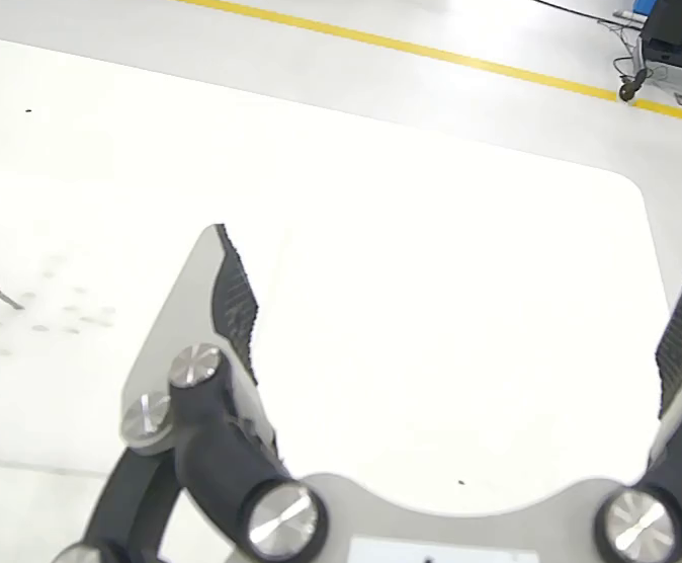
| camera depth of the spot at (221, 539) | 0.277 metres |
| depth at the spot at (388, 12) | 2.235 metres |
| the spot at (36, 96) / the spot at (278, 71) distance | 1.512 metres |
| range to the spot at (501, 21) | 2.236 metres |
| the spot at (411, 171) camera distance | 0.439 metres |
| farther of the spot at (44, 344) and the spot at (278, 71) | the spot at (278, 71) |
